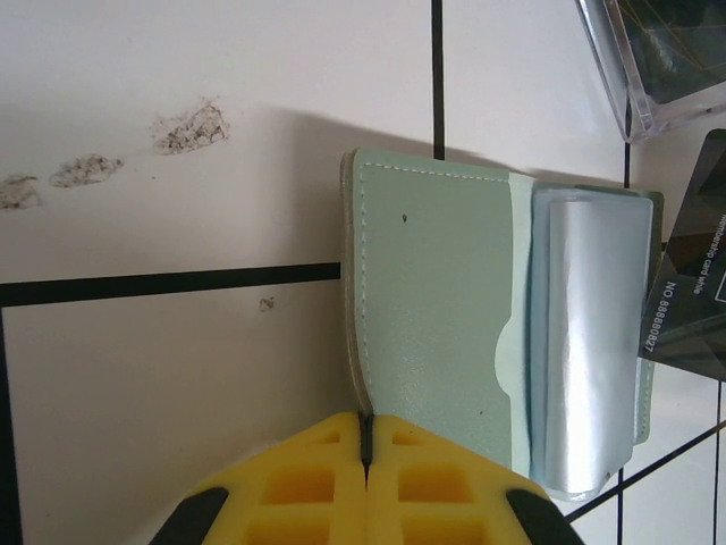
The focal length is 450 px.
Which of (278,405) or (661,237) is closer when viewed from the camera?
(278,405)

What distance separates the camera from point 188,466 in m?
0.092

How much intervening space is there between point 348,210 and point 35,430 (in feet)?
0.227

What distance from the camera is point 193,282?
0.090 meters

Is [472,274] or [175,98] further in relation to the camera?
[472,274]

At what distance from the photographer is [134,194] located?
84 millimetres

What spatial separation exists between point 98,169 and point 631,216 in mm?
158

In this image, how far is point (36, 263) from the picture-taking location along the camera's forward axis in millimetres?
76

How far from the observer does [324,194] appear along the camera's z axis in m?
0.105

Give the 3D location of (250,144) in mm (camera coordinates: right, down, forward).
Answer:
(-23, -28, 95)

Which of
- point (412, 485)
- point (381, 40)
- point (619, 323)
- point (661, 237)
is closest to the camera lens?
point (412, 485)

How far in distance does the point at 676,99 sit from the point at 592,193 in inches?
2.41

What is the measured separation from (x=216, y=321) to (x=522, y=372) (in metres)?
0.091

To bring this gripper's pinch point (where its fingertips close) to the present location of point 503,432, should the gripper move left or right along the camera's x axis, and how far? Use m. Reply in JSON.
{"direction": "right", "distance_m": 0.039}

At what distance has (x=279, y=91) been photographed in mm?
98

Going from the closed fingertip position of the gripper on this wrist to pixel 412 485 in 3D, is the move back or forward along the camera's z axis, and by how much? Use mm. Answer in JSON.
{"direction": "back", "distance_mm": 24}

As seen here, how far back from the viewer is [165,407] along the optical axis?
8.9 cm

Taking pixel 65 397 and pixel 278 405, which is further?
pixel 278 405

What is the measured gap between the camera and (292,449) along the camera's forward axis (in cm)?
7.6

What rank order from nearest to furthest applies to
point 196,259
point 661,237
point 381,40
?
point 196,259, point 381,40, point 661,237

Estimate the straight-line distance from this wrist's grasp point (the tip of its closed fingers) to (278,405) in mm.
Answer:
22

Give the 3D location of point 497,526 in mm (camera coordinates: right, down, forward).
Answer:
(17, 32, 56)

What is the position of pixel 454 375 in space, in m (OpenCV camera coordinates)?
(0.023, 0.025, 0.112)

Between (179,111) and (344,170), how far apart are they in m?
0.034

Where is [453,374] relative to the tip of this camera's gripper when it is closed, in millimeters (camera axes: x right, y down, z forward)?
(22, -9, 18)

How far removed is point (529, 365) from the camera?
13.7 cm

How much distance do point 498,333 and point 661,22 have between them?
12.1cm
